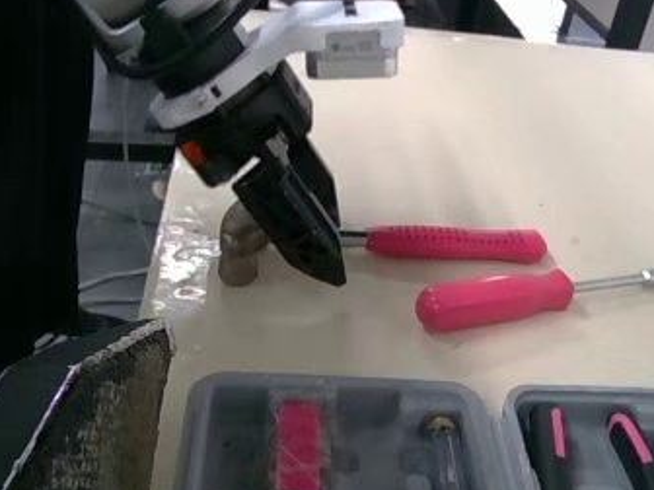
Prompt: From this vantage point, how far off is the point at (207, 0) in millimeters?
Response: 336 mm

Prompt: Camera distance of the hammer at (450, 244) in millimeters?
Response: 409 mm

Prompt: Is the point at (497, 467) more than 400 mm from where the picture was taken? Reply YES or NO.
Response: NO

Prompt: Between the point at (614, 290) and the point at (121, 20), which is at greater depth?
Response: The point at (614, 290)

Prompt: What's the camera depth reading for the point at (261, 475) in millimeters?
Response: 277 mm

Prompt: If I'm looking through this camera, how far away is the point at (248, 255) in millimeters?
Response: 395 mm

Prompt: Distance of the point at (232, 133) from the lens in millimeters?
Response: 359 mm

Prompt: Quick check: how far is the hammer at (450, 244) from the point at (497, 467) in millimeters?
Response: 155 mm

